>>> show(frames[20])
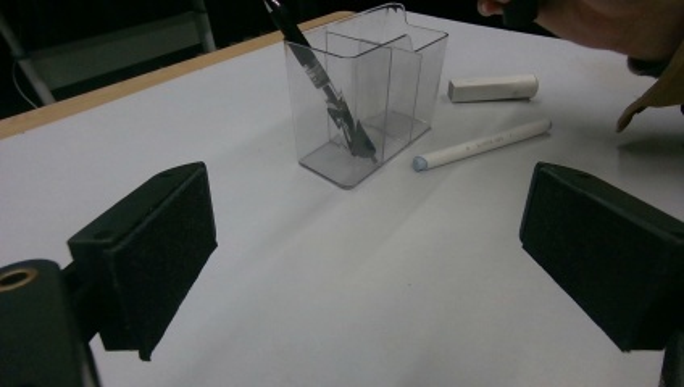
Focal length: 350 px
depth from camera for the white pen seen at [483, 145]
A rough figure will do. approximately 0.30 m
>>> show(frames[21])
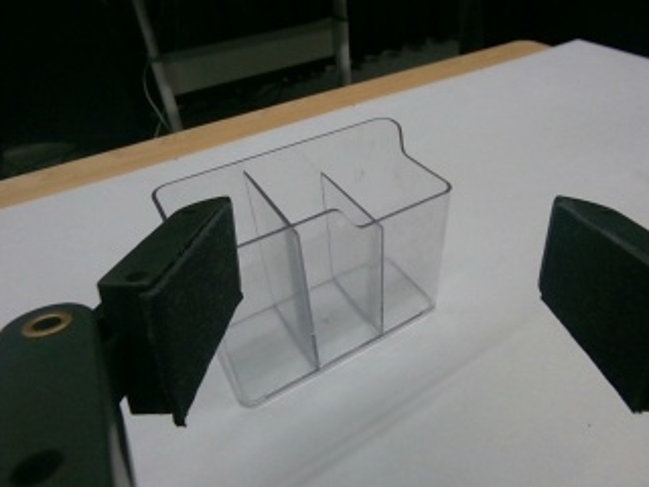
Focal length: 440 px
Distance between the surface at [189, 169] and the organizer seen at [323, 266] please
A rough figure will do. approximately 0.27 m
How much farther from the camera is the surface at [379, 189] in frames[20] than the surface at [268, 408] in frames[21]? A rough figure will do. 0.05 m
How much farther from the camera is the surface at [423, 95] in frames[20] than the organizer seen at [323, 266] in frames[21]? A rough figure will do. 0.10 m
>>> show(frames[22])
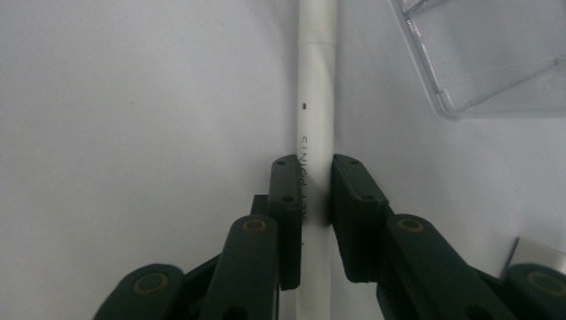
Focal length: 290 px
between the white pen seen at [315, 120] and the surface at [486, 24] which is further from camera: the surface at [486, 24]
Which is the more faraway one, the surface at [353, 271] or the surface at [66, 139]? the surface at [66, 139]
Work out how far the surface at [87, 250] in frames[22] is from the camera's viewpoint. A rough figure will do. approximately 0.11 m
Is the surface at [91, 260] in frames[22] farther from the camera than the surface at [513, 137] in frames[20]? no
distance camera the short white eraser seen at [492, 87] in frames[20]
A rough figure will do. approximately 0.36 m
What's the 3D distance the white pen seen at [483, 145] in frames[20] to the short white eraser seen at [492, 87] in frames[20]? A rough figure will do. approximately 0.10 m
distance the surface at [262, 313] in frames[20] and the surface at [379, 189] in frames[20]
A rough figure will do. approximately 0.13 m
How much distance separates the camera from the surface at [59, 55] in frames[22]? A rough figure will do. approximately 0.10 m
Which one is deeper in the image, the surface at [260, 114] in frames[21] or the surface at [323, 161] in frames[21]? the surface at [260, 114] in frames[21]
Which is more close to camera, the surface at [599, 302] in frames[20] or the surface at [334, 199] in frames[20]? the surface at [599, 302] in frames[20]
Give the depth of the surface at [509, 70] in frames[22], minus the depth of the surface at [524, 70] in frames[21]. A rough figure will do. -0.45 m
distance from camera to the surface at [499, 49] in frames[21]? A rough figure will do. approximately 0.67 m
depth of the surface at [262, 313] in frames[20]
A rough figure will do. approximately 0.19 m
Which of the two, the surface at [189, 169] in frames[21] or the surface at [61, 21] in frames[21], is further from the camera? the surface at [61, 21] in frames[21]
